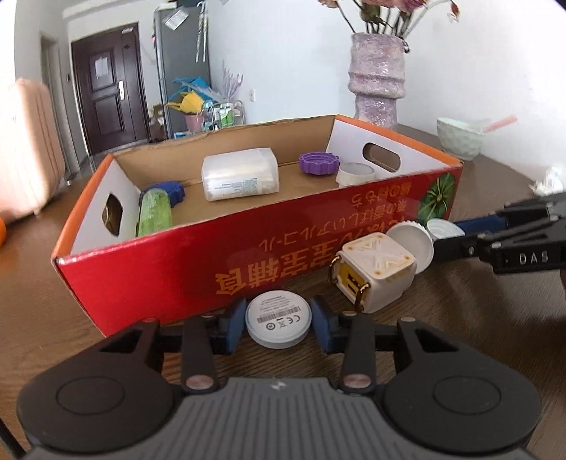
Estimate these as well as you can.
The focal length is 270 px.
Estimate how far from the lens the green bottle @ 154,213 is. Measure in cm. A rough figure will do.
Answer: 23
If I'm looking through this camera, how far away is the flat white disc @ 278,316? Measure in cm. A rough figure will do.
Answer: 15
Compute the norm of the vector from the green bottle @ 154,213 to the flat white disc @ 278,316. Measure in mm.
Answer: 155
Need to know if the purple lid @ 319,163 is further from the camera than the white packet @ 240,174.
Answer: Yes.
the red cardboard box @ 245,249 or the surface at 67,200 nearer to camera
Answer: red cardboard box @ 245,249
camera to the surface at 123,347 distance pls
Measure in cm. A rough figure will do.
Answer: 8
